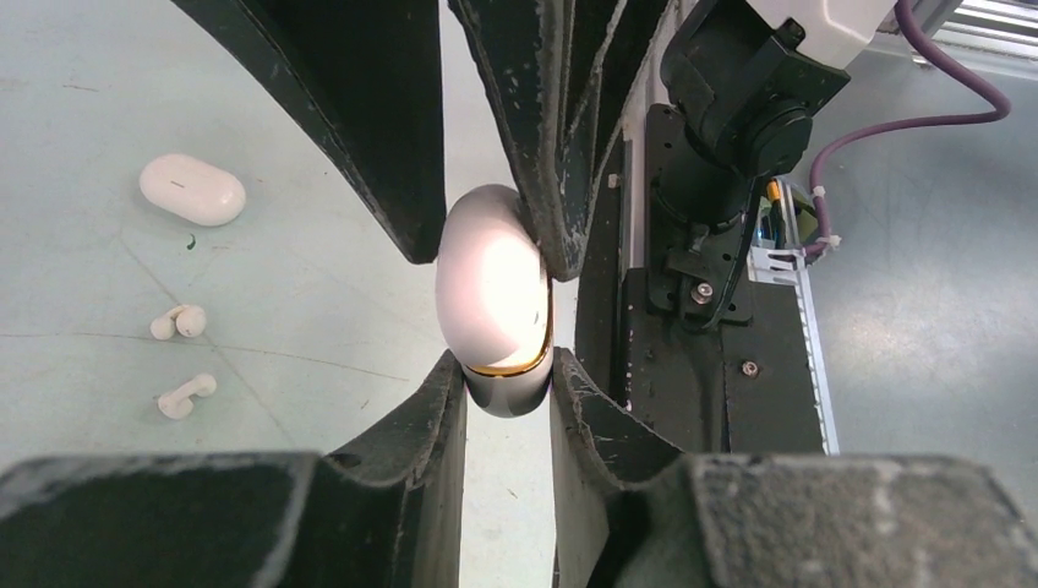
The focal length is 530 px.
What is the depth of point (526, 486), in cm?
28.2
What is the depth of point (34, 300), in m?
0.303
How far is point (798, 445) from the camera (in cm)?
30.5
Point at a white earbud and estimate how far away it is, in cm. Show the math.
Pixel: (181, 321)
Edges: (150, 324), (206, 319)
Size in the image = √((206 − 150)² + (324 − 319)²) = 56 px
Physical size ≈ 3.0 cm
Distance from the camera = focal length × physical size ÷ size in the image = 530 × 3.0 ÷ 56 = 28.4 cm
